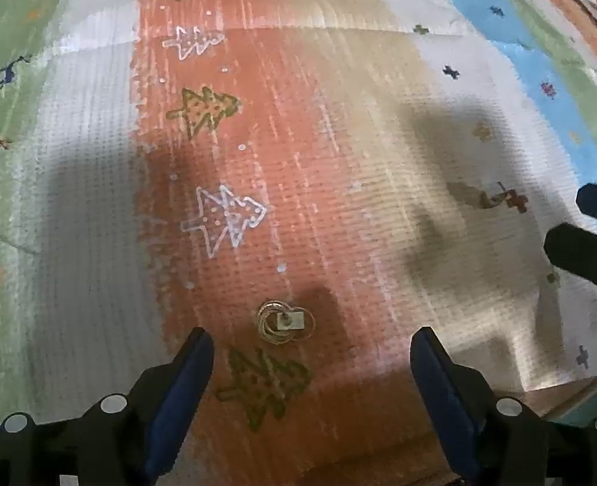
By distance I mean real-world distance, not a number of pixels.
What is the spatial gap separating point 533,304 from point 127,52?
0.308 metres

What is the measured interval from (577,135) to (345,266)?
0.961 feet

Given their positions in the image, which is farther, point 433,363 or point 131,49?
point 131,49

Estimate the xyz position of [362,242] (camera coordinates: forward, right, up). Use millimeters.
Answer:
(184, 33, 0)

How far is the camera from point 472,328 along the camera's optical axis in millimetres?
178

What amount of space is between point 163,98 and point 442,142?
17.9 cm

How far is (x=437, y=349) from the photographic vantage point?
98 millimetres

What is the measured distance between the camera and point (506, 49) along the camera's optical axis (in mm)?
286

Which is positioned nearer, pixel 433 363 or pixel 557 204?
pixel 433 363

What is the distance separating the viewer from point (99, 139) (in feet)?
0.579

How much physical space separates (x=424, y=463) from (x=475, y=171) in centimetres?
18.4

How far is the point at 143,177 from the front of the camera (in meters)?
0.174

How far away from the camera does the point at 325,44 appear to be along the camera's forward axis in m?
0.234

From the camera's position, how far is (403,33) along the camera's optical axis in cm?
25.8

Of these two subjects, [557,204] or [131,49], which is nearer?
[131,49]

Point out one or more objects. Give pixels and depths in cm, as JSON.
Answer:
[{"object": "striped bedspread", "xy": [80, 185], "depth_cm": 16.5}]

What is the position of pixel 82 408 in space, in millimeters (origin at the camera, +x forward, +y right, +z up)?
(128, -96, -73)

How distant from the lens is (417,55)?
0.819 feet
